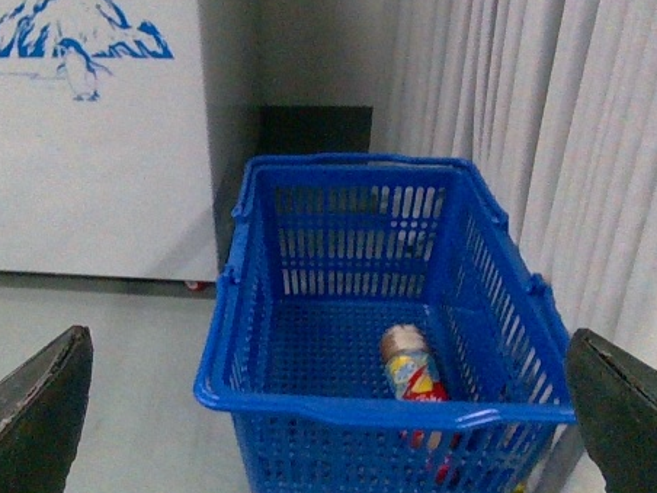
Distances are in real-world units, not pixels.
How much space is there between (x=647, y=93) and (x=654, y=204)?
8.0cm

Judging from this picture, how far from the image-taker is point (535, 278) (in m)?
0.563

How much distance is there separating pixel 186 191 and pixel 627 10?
58.8 cm

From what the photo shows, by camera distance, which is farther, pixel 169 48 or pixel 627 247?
pixel 169 48

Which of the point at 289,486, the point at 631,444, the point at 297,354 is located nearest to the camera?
the point at 631,444

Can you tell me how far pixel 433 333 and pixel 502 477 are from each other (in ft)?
1.010

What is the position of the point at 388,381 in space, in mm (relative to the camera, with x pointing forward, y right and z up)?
(794, 79, -180)

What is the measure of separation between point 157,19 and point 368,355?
0.528m

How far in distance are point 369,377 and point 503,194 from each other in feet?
0.982

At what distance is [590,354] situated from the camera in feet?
0.315

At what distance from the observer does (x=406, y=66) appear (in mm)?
1038

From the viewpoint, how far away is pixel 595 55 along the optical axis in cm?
49.3

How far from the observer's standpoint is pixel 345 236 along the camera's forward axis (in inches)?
33.84

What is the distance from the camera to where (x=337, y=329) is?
0.862 metres

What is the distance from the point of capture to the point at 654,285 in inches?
17.72

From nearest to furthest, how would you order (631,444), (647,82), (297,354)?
(631,444)
(647,82)
(297,354)

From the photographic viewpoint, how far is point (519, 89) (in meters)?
0.650

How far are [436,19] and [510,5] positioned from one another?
26.7 cm

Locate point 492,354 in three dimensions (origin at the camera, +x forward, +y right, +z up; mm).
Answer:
(673, 182, -120)

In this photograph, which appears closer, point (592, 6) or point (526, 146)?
point (592, 6)

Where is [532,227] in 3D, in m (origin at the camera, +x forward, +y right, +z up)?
(0.656, 0.223, 0.021)

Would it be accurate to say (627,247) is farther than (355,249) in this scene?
No

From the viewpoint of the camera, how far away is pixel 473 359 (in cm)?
73.9
